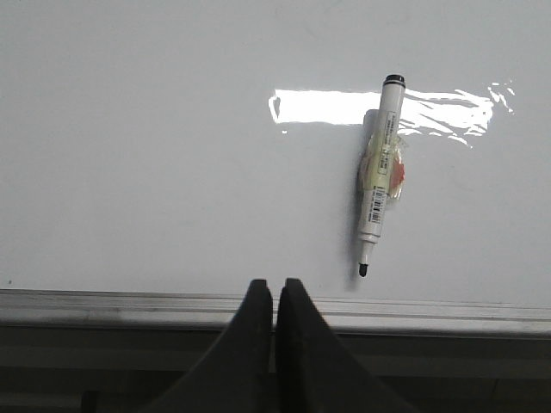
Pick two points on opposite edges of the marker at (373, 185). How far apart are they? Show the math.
Actual span ≈ 13.8 cm
Edge pixels: (360, 274), (391, 75)
Span in pixels = √((391 - 360)² + (274 - 75)²) = 201 px
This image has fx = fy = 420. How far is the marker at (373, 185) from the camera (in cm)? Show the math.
Distance from the camera = focal length × actual span / span in pixels = 420 × 13.8 / 201 = 28.8 cm
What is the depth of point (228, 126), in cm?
30.5
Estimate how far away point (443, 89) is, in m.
0.328
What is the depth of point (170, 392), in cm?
6.6
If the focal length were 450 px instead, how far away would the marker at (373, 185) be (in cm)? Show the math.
Distance from the camera = focal length × actual span / span in pixels = 450 × 13.8 / 201 = 30.9 cm
